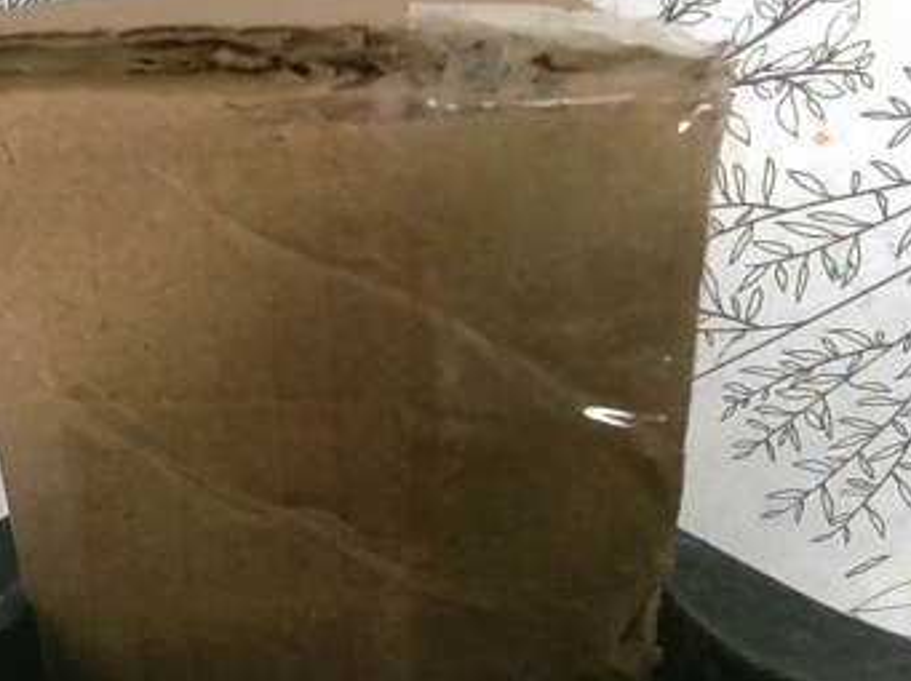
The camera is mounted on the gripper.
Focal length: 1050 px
<question>What is the depth value of the box located at column 321, row 263?
A: 2 centimeters
B: 4 centimeters
C: 7 centimeters
D: 12 centimeters</question>
<answer>C</answer>
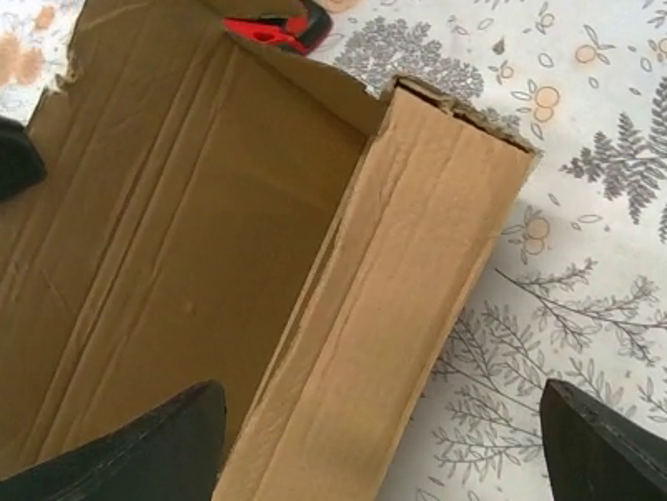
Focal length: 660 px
<question>What is the depth value of the box located at column 256, row 225?
A: 23 centimeters
B: 35 centimeters</question>
<answer>A</answer>
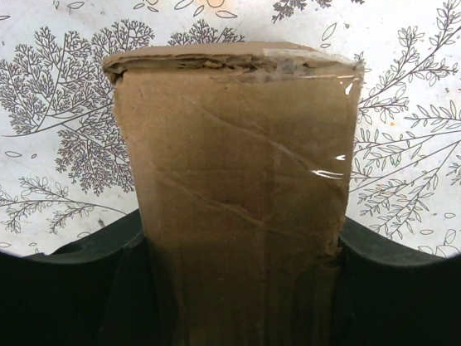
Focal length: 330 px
<question>What is the depth value of the box located at column 238, row 129?
A: 7 centimeters
B: 12 centimeters</question>
<answer>A</answer>
